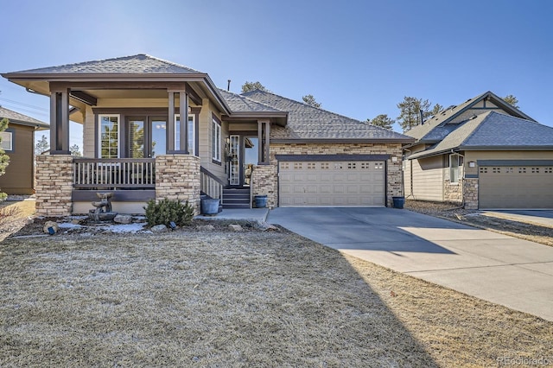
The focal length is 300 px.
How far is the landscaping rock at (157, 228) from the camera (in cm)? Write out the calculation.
Edges: (150, 230), (167, 227)
True size ≈ 38.0 cm
Apparent size = √((167 - 150)² + (230 - 227)²) = 17 px
Depth = focal length · true size / apparent size = 300 · 38.0 / 17 = 670.6 cm
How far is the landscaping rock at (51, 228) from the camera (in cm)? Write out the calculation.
Edges: (42, 228), (58, 228)
True size ≈ 34.4 cm
Apparent size = 58 - 42 = 16 px
Depth = focal length · true size / apparent size = 300 · 34.4 / 16 = 645.0 cm
